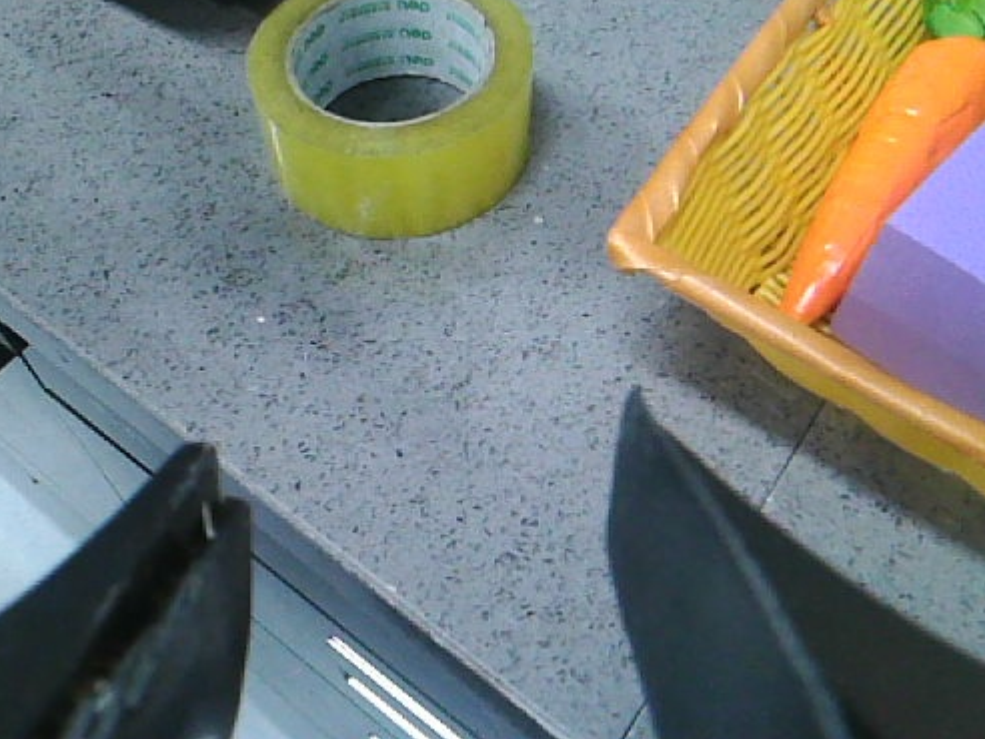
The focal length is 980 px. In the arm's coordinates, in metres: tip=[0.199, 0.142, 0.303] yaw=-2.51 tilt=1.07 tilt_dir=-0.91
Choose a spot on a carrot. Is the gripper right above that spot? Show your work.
Carrot: at (891, 161)
Going straight down, the gripper lands: below the picture
Offset right in the picture ≈ 0.156 m
Offset up in the picture ≈ 0.191 m
Picture right, in the arm's axes = (cos(yaw), sin(yaw)) = (cos(-2.51), sin(-2.51)) = (-0.807, -0.590)
Picture up, in the arm's axes = (-sin(yaw), cos(yaw)) = (0.590, -0.807)
Move = offset right × picture right + offset up × picture up = 0.156 × (-0.807, -0.590) + 0.191 × (0.590, -0.807) = (-0.013, -0.246) m
New position = tip + move = (0.199, 0.142) + (-0.013, -0.246) = (0.186, -0.104) m
Length of the move = √((-0.013)² + (-0.246)²) = 0.246 m
Lined up (within 0.02 m)? 0.246 ≥ 0.02, so no
